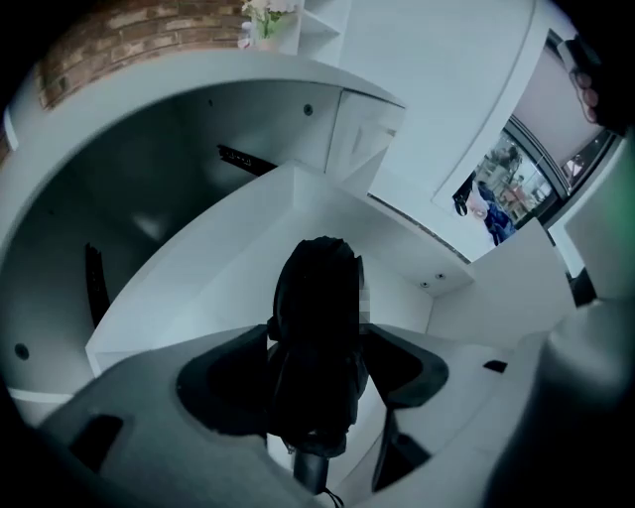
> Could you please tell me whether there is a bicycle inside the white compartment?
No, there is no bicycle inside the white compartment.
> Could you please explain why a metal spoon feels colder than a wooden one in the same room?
Metal conducts heat away from your hand faster than wood does.
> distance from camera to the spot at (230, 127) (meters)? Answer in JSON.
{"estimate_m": 0.226}
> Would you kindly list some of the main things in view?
Open white drawer, black gripper, flowers, shelves, window
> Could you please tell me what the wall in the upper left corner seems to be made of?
Brick
